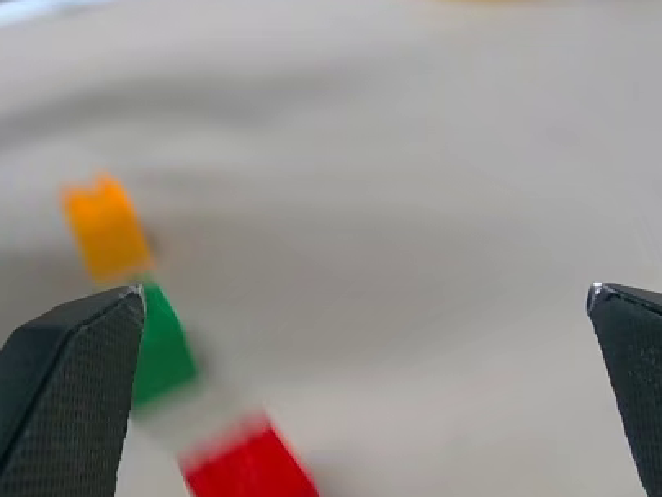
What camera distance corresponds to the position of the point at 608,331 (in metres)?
0.097

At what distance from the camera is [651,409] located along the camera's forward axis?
8.7cm

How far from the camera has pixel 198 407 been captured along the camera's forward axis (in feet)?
0.791

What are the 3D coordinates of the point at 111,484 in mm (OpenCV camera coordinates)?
(-29, 31, 84)

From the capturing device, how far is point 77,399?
0.073 metres

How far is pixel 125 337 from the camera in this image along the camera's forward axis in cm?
8.8

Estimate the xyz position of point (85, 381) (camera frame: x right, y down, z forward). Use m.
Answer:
(-0.029, 0.016, 0.075)

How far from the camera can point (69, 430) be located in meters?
0.071

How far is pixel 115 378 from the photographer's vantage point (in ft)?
0.281

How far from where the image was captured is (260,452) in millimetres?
181

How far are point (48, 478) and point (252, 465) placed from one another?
0.119 meters

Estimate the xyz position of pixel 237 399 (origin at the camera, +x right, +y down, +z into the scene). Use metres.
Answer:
(-0.035, 0.057, 0.242)

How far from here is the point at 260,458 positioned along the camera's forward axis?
18.0cm
